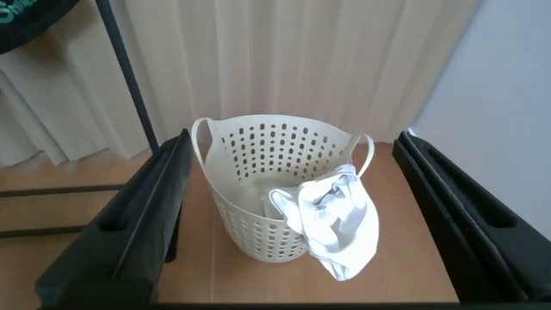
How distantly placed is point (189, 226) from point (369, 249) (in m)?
0.644

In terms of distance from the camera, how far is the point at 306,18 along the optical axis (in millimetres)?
838

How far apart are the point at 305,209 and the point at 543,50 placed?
2.455 feet

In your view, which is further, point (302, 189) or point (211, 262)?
point (211, 262)

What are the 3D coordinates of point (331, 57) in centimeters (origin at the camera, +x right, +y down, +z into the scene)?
(19.9, -34.7, 95.2)

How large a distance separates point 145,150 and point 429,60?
46.95 inches

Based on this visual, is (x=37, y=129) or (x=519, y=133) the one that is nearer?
(x=519, y=133)

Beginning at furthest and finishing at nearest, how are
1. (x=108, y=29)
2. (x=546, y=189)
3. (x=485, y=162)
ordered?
(x=485, y=162) > (x=546, y=189) > (x=108, y=29)

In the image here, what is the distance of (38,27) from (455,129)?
1.274 metres

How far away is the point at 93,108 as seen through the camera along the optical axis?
957 millimetres

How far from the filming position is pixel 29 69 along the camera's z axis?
2.757ft

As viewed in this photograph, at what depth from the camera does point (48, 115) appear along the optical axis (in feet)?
3.123

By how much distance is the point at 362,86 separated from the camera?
1.068 m

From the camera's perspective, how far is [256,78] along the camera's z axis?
3.226 feet

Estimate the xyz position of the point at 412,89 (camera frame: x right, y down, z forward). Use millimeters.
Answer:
(560, -276, 1107)

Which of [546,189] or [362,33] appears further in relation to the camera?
[362,33]

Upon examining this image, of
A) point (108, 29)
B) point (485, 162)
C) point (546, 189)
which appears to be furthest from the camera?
point (485, 162)

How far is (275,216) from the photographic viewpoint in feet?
2.846

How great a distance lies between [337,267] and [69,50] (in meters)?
0.954

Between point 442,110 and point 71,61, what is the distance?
4.231 feet

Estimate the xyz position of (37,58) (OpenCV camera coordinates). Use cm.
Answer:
(-73.2, -30.7, 83.4)

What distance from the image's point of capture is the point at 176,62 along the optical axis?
920 millimetres

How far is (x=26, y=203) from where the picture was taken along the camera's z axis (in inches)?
39.12
